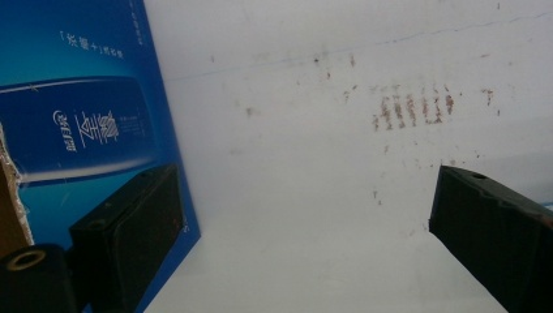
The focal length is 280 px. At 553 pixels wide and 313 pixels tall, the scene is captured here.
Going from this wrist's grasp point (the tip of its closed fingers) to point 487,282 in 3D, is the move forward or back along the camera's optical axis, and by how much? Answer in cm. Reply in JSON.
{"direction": "back", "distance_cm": 4.2}

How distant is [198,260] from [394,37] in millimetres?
288

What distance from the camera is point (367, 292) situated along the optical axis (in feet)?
0.97

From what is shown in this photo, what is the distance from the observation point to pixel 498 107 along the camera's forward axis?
0.818ft

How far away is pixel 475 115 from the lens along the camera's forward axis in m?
0.25

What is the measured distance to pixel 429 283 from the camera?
28.8 centimetres

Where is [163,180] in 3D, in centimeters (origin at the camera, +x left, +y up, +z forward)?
(3.4, -0.7, 8.5)

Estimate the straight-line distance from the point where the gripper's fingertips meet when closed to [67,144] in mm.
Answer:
122

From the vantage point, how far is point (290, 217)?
0.931ft

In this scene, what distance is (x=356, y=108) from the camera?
0.26 m

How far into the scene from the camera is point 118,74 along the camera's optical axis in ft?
0.65

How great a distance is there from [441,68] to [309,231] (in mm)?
193

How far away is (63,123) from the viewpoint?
0.472 ft

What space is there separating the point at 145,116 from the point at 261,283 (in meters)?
0.20

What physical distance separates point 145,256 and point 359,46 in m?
0.24

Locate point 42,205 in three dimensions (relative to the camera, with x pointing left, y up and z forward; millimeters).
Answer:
(106, -22, 127)

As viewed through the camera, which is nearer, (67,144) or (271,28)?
(67,144)

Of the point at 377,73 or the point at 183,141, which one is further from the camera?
the point at 183,141

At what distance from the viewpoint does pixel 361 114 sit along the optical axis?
10.20 inches

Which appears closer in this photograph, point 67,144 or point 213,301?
point 67,144

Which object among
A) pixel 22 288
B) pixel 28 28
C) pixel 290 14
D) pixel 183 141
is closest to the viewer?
pixel 22 288

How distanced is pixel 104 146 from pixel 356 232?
23.0 centimetres

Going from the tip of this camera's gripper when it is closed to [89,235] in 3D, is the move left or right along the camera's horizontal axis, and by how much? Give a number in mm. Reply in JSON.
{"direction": "left", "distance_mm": 49}

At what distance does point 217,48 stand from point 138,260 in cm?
22.4

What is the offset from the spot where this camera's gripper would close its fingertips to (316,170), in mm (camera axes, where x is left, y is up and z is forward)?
(-28, -5, 159)

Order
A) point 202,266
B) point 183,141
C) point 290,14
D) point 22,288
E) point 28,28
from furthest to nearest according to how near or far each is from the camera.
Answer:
1. point 202,266
2. point 183,141
3. point 290,14
4. point 28,28
5. point 22,288

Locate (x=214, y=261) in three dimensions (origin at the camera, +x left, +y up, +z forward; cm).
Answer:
(6.6, -11.1, 30.0)
